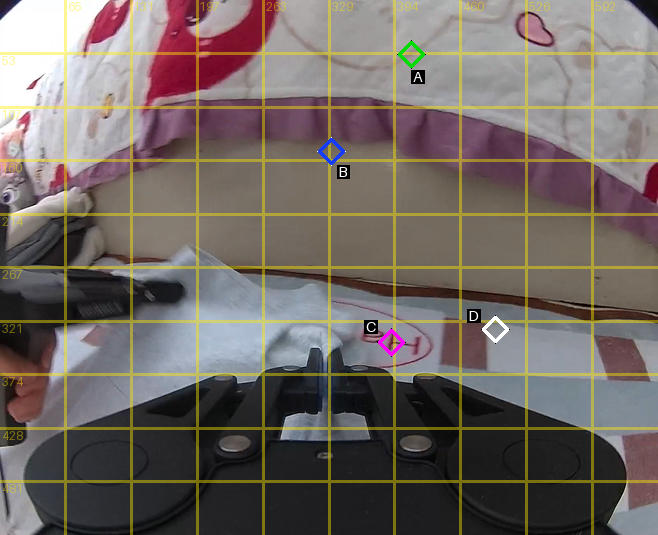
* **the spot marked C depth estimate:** 27.4 cm.
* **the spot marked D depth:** 26.9 cm.
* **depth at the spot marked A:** 20.5 cm.
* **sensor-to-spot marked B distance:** 29.7 cm.
